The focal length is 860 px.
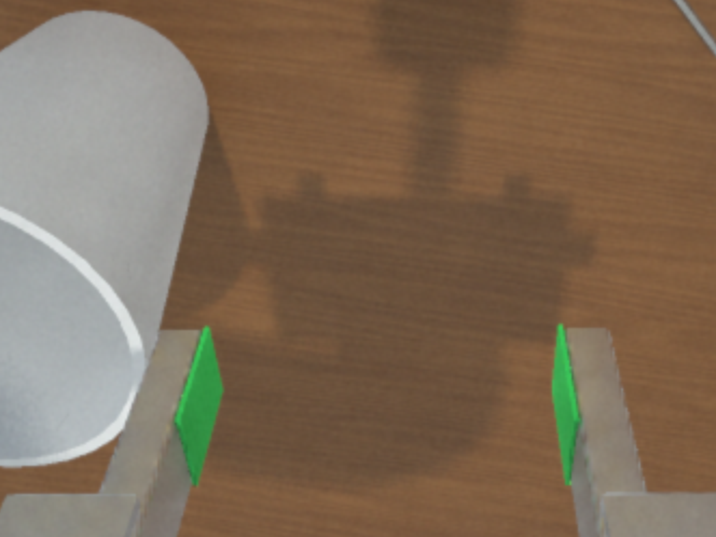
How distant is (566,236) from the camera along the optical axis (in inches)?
12.22

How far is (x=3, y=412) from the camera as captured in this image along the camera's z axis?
0.245 meters

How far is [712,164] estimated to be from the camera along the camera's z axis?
284mm

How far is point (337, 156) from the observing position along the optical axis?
0.979 ft

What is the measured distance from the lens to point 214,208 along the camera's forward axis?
319 mm

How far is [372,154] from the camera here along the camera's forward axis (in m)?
0.296
